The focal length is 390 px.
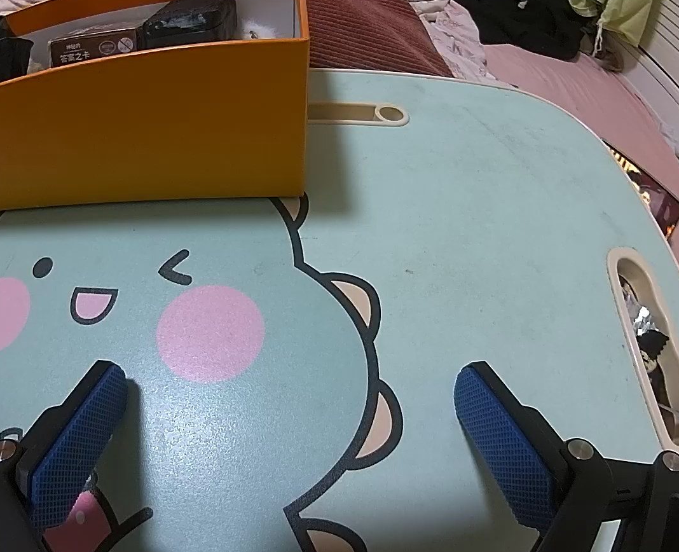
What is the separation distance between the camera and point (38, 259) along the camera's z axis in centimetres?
12.5

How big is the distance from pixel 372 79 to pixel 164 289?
0.569ft

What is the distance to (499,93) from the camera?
22.7cm

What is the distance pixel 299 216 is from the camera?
150 mm

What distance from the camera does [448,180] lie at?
17.0cm

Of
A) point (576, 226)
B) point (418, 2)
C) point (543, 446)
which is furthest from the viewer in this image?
point (418, 2)

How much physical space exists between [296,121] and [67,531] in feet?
0.491

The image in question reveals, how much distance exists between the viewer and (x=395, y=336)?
127mm

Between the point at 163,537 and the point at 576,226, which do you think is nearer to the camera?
the point at 163,537

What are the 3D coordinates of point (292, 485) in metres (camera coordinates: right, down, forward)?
(-0.011, 0.059, 0.098)

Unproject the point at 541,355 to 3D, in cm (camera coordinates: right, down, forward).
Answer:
(7.4, 2.9, 12.7)

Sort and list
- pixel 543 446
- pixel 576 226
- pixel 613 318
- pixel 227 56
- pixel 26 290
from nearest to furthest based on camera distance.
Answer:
pixel 543 446 → pixel 227 56 → pixel 26 290 → pixel 613 318 → pixel 576 226

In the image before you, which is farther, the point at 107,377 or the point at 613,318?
the point at 613,318

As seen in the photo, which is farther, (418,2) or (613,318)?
(418,2)

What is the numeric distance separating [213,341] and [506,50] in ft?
2.562

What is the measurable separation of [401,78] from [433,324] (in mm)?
166

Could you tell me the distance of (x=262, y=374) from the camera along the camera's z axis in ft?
0.376

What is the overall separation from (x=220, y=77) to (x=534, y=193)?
151mm

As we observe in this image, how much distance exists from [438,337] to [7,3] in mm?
1194

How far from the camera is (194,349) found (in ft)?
0.380

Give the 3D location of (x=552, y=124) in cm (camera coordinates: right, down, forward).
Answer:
(14.2, -9.4, 21.4)

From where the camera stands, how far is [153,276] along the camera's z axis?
0.421ft

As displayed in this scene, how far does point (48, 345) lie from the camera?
0.107 metres
